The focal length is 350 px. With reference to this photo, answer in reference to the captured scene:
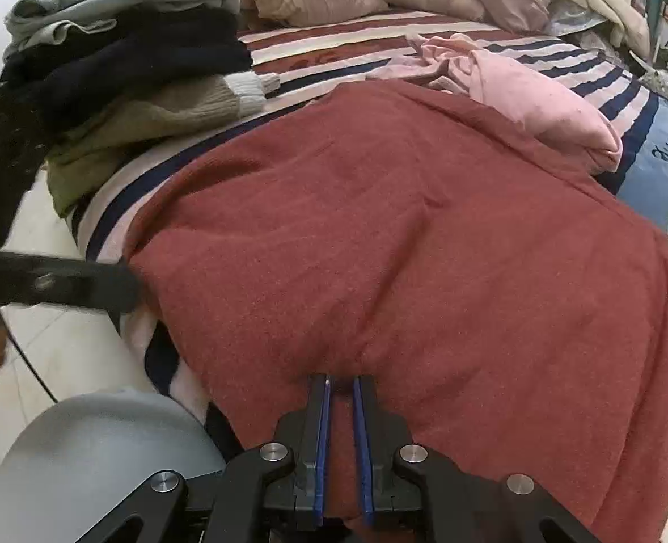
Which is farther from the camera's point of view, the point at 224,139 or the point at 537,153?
the point at 224,139

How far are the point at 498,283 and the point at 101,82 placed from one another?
1.071 feet

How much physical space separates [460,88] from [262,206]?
0.240 m

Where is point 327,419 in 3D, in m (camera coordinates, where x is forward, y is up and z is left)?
(0.089, -0.040, 0.002)

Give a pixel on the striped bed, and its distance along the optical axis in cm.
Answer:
(457,34), 35.0 cm

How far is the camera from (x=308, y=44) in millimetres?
516

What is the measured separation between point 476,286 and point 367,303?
52 mm

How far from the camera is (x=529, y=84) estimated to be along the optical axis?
0.821 ft

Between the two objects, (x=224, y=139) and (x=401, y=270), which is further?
(x=224, y=139)

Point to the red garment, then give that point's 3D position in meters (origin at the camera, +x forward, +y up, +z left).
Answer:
[418,264], at (0.155, 0.003, -0.038)

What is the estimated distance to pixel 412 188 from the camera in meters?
0.185

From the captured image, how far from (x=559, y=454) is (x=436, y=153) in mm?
191

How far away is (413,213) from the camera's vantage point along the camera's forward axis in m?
0.170

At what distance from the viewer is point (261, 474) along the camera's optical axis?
66mm

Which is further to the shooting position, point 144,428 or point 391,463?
point 144,428

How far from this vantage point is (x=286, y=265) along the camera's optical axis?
146 millimetres

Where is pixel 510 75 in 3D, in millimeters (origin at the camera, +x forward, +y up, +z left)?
(256, 184, -161)

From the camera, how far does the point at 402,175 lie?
19.1 cm

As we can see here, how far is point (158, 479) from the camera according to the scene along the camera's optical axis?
6.1 cm
